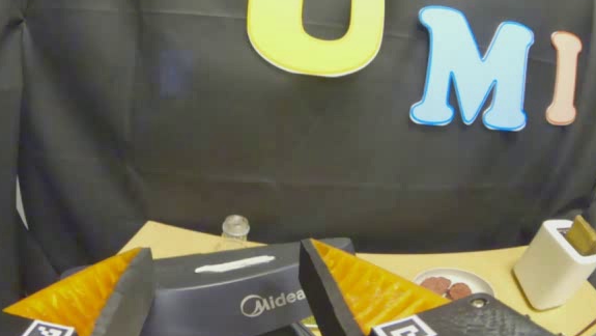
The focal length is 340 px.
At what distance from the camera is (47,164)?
0.66 m

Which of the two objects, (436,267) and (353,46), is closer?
(353,46)

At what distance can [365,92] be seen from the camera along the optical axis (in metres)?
0.70

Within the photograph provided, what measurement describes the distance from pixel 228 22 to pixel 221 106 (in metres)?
0.20

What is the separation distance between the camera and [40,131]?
624mm

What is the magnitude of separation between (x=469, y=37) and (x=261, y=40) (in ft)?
1.69

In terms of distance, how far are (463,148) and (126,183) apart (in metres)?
0.83

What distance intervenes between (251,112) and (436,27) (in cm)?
49.2

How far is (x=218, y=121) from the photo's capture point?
0.69 meters

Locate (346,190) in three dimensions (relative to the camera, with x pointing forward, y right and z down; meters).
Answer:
(0.783, 0.116, 0.063)

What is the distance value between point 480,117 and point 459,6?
0.31m

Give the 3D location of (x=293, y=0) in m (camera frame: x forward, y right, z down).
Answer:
(0.604, 0.005, -0.387)

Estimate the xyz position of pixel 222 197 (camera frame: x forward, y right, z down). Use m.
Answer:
(0.759, -0.172, 0.082)

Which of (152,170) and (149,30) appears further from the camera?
(152,170)

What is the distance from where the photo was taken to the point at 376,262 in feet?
2.40

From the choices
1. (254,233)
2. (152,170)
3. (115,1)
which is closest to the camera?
(115,1)

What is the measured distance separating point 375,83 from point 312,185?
294 millimetres

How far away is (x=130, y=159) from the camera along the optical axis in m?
0.70

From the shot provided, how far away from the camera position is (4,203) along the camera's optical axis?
58.2cm

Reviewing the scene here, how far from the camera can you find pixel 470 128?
0.76 metres

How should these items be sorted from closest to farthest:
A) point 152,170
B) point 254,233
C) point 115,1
point 115,1 → point 152,170 → point 254,233

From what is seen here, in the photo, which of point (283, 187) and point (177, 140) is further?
point (283, 187)

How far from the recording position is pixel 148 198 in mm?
746
